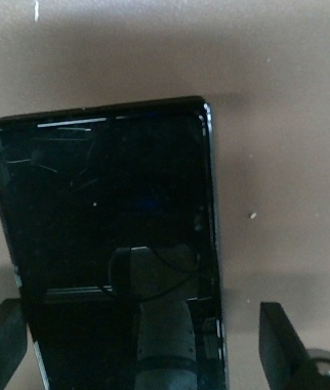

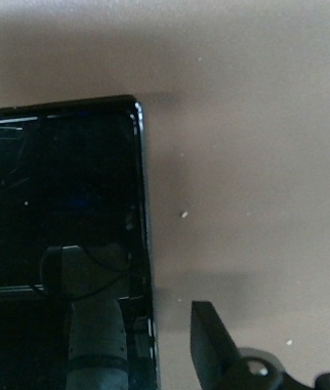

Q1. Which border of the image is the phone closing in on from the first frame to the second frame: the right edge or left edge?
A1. left edge

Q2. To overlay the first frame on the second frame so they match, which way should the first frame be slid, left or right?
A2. left

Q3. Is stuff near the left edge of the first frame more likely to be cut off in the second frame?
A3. yes

